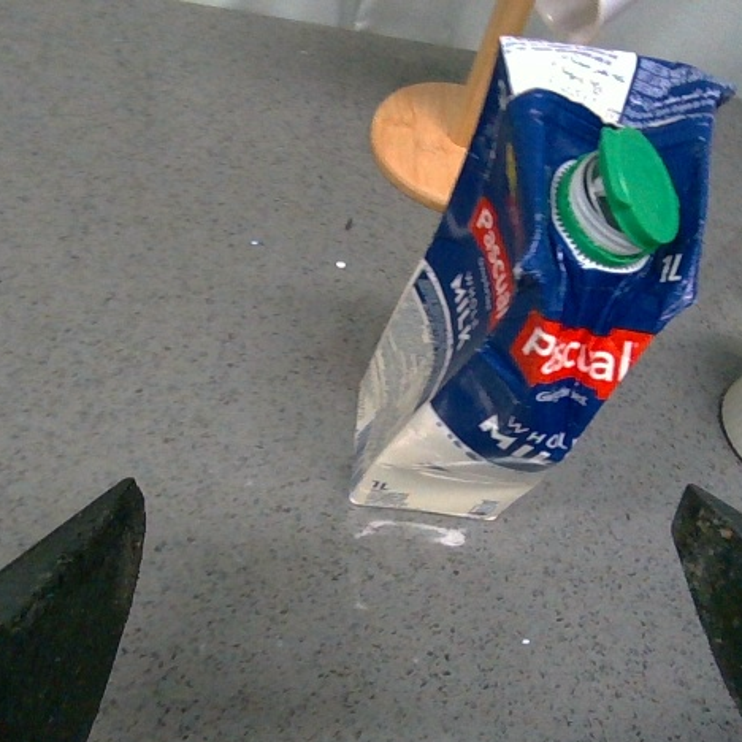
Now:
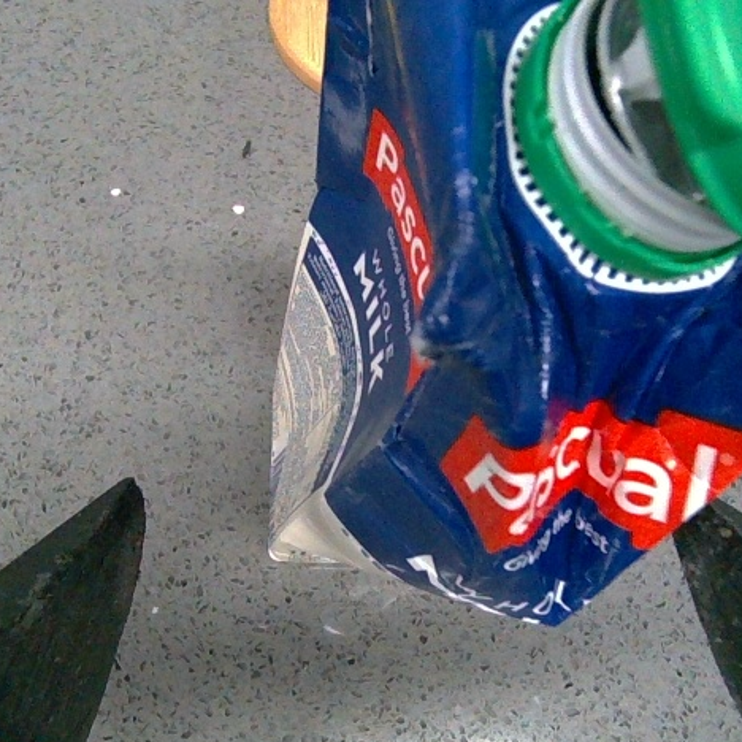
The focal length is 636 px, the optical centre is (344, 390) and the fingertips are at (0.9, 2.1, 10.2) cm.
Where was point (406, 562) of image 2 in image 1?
[478, 427]
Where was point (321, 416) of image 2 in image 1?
[412, 383]
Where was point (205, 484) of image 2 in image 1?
[307, 446]
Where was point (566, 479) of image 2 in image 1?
[568, 369]
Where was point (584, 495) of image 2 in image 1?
[576, 379]
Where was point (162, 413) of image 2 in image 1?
[279, 394]
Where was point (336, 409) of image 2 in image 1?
[428, 372]
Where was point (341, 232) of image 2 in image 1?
[446, 263]
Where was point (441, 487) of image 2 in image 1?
[508, 365]
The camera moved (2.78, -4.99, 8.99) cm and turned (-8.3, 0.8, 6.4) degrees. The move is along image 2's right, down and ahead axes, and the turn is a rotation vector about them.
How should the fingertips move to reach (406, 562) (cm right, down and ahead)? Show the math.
Match in image 1: (478, 427)
Lens distortion: small
With the camera's turn undone = (478, 427) rotated by (8.3, -0.8, -6.4) degrees = (467, 320)
Parallax in y = 320 - 562 = -242 px
Pixels from centre = 320 - 390 = -70 px
Depth = (focal length · move down - pixels from centre · move ahead) / parallax = (636 · (-4.99) - (-70) · 8.99) / (-242) = (-3173.64 - (-629.3)) / (-242) = -2544.34 / (-242) = 10.5 cm
Right of the camera = (x - centre x) · depth / focal length = (406 - 344) · 10.5 / 636 = 1.0 cm
Down from the camera = (y - centre y) · depth / focal length = (562 - 390) · 10.5 / 636 = 2.8 cm
Offset = (right, down, depth) - fingertips = (1.0, 2.8, 10.5) - (0.9, 2.1, 10.2) = (0.1, 0.7, 0.3) cm
Is that point where the fingertips would close? yes
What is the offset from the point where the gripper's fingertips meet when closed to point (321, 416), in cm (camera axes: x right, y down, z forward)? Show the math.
Match in image 1: (412, 383)
Lens distortion: small
With the camera's turn undone = (412, 383) rotated by (8.3, -0.8, -6.4) degrees = (397, 283)
Parallax in y = 283 - 416 = -133 px
Pixels from centre = 283 - 390 = -107 px
Depth = (focal length · move down - pixels from centre · move ahead) / parallax = (636 · (-4.99) - (-107) · 8.99) / (-133) = (-3173.64 - (-961.93)) / (-133) = -2211.71 / (-133) = 16.6 cm
Right of the camera = (x - centre x) · depth / focal length = (321 - 344) · 16.6 / 636 = -0.6 cm
Down from the camera = (y - centre y) · depth / focal length = (416 - 390) · 16.6 / 636 = 0.7 cm
Offset = (right, down, depth) - fingertips = (-0.6, 0.7, 16.6) - (0.9, 2.1, 10.2) = (-1.5, -1.4, 6.4) cm
Is that point where the fingertips would close? no
